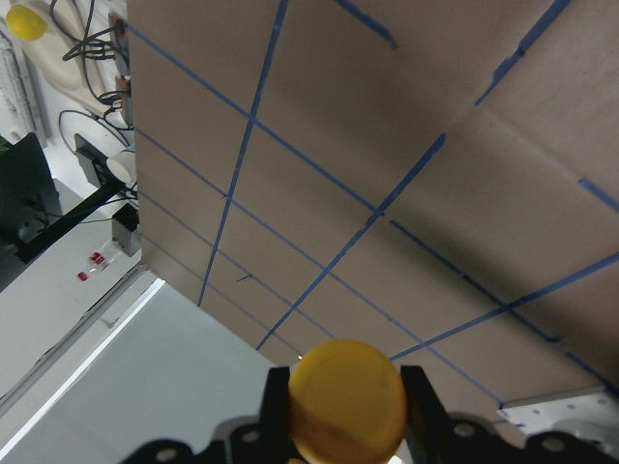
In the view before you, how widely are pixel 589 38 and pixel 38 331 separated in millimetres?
2626

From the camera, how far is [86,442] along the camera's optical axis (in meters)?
2.157

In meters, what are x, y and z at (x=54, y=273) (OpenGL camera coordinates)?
(-1.396, -0.223, -2.442)

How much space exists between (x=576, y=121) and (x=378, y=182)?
0.262 meters

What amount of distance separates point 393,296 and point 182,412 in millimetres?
1871

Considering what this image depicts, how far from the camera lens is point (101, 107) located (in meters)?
1.014

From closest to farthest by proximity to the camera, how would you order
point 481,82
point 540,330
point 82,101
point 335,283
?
point 481,82 < point 540,330 < point 335,283 < point 82,101

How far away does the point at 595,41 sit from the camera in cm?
37.7

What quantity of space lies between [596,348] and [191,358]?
212.8cm

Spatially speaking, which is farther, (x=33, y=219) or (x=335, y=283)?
(x=33, y=219)

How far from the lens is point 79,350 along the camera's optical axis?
7.581 feet

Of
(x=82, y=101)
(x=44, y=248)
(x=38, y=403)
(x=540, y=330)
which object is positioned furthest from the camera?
(x=38, y=403)

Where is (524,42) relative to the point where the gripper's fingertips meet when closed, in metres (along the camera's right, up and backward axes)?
(0.182, 0.231, -0.248)

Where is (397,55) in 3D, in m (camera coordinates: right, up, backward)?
(0.093, 0.190, -0.483)

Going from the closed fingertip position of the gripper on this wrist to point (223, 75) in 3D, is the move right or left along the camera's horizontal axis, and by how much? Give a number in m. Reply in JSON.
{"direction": "left", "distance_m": 0.138}

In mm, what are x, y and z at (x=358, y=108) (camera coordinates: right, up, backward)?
(59, 154, -563)

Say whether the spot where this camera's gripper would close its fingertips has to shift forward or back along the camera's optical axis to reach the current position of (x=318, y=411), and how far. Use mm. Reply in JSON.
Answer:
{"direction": "back", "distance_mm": 29}

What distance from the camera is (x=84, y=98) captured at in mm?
1025

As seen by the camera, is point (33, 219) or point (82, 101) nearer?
point (82, 101)

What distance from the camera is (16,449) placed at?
2.081 m

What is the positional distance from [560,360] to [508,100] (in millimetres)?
454

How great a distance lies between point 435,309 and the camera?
2.560 feet

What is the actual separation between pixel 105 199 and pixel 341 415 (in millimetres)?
1285

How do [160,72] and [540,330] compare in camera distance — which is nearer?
[540,330]

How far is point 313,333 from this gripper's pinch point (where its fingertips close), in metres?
1.003

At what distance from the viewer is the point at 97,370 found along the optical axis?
2294 mm

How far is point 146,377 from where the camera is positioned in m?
2.332
